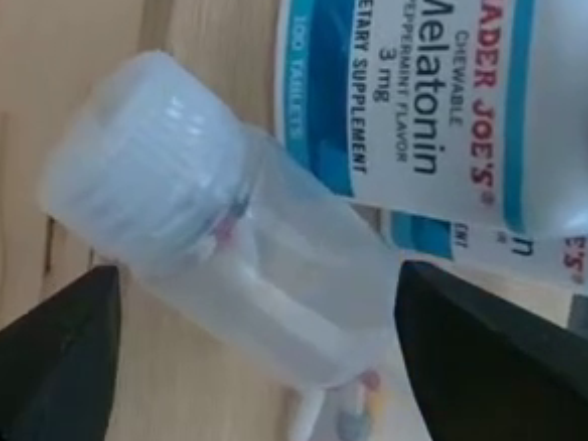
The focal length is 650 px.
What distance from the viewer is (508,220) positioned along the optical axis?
0.362ft

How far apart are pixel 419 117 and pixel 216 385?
0.241 ft

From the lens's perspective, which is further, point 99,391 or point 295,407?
point 295,407

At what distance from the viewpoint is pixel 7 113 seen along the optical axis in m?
0.241

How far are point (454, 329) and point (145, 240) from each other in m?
0.050

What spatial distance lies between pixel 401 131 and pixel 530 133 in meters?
0.021

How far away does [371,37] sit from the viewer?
0.119m

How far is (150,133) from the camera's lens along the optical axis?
0.336 feet

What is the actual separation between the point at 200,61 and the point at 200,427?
0.079 m

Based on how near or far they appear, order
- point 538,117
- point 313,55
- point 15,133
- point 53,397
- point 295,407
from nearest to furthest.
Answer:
point 53,397
point 538,117
point 313,55
point 295,407
point 15,133

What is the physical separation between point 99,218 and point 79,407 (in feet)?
0.113

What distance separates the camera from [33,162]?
0.252 meters

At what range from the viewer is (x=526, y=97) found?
3.98 inches

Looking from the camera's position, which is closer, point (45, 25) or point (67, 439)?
point (67, 439)

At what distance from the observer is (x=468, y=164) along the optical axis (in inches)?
4.35

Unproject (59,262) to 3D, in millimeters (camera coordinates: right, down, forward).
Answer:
(-100, 18, 269)

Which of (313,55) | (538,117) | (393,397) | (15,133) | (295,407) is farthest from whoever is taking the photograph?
(15,133)

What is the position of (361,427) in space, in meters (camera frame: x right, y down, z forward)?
(0.017, 0.055, 0.182)

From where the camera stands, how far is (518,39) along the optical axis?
101 mm

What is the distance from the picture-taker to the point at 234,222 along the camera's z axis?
0.115 metres

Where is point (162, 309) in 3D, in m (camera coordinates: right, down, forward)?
(-0.027, 0.018, 0.131)

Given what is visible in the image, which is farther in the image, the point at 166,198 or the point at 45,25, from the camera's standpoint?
the point at 45,25

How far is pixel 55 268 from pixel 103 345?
0.632ft
